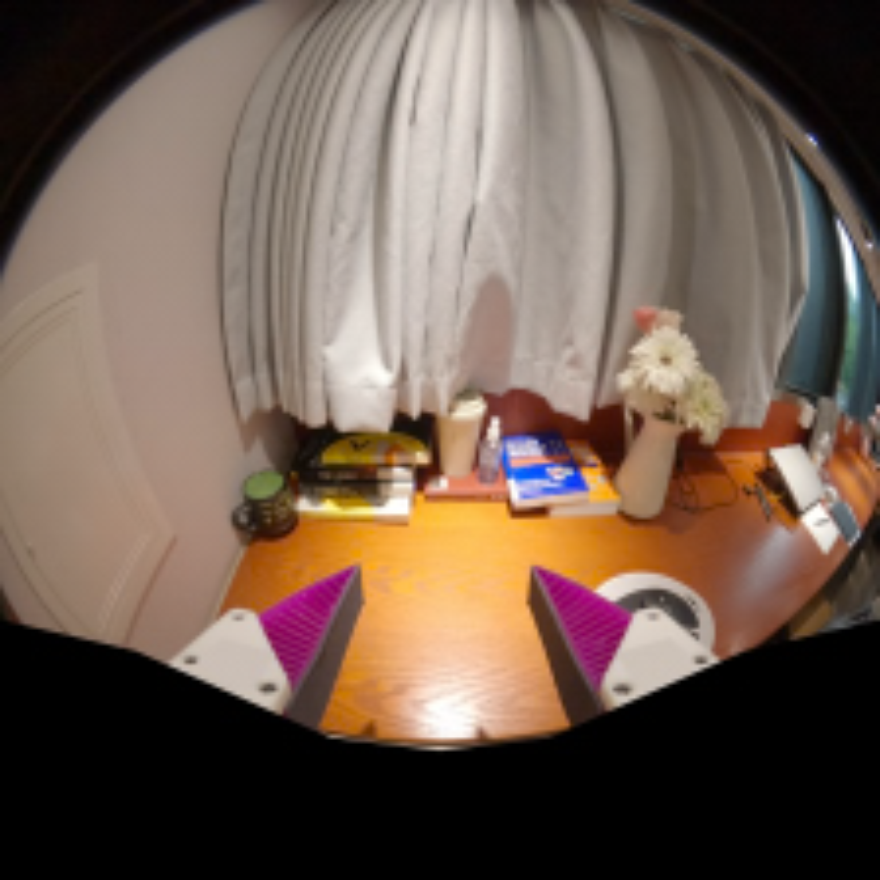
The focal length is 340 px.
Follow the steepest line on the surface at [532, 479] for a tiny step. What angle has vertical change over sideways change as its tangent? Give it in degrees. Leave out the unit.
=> 7
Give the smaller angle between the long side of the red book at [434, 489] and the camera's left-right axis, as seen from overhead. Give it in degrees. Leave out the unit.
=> 3
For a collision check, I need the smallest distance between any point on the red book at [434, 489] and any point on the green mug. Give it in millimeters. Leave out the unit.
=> 237
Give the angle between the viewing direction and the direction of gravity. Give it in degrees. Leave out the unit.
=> 58
